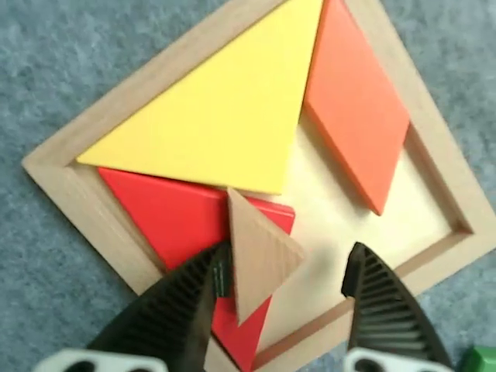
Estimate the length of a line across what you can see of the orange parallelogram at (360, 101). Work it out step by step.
True span ~ 2.7 cm
Opposite edges: (317, 127), (391, 84)
Span in the image = sqrt((391 - 317)**2 + (127 - 84)**2) = 86 px
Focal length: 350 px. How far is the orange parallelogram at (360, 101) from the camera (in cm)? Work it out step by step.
Distance = focal length * true span / span in the image = 350 * 2.7 / 86 = 11.0 cm
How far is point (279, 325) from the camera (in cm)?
13.9
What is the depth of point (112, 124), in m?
0.111
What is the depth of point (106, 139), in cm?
11.1
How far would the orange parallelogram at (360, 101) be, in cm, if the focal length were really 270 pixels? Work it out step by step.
Distance = focal length * true span / span in the image = 270 * 2.7 / 86 = 8.5 cm
